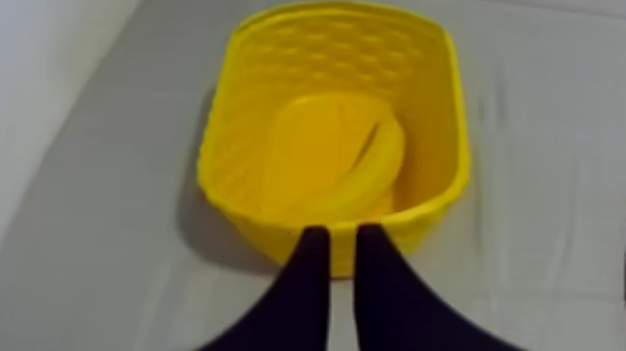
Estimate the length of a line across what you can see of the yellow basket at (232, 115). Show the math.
Physical size ≈ 19.8 cm
Opposite edges: (211, 103), (467, 169)
Size in pixels = √((467 − 211)² + (169 − 103)²) = 264 px
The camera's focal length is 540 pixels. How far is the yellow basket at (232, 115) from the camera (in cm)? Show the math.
Distance = focal length × physical size ÷ size in pixels = 540 × 19.8 ÷ 264 = 40.5 cm
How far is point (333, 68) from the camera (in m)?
0.52
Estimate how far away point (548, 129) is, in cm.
52.4
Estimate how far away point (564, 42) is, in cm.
59.9
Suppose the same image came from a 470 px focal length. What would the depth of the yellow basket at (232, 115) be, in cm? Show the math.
Distance = focal length × physical size ÷ size in pixels = 470 × 19.8 ÷ 264 = 35.2 cm
